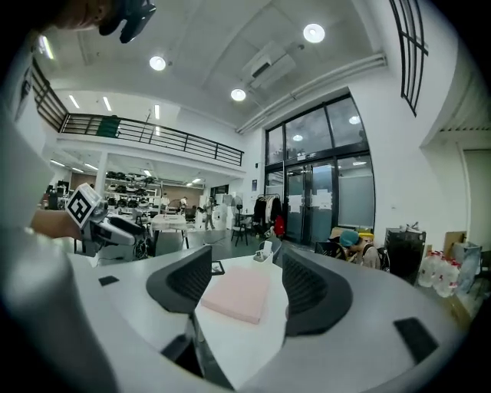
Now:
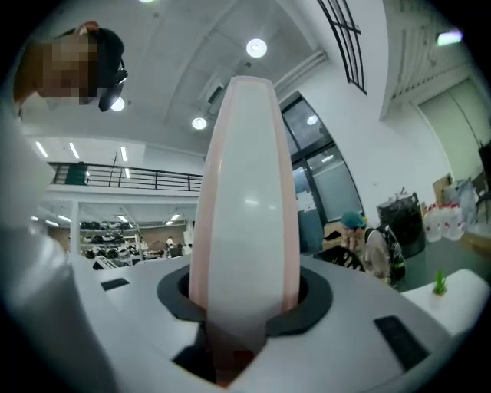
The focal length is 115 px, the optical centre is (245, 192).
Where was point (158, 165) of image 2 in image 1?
[190, 128]
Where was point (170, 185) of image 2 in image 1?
[198, 150]
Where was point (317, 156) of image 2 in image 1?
[349, 159]
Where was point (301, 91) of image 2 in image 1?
[351, 89]
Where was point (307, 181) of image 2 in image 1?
[331, 180]
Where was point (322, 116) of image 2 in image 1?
[365, 120]
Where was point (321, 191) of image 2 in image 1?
[341, 194]
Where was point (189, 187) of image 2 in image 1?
[215, 155]
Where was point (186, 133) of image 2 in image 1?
[223, 101]
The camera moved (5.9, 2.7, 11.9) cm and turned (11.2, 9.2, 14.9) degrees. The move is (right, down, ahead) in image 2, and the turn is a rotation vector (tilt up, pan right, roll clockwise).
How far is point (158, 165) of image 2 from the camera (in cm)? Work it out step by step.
Same point in image 1: (190, 128)
Lens distortion: too large to triangulate
Depth by eye ~ 388.6 cm
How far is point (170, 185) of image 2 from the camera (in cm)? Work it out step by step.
Same point in image 1: (198, 150)
Lens distortion: too large to triangulate
Depth by eye ~ 387.4 cm
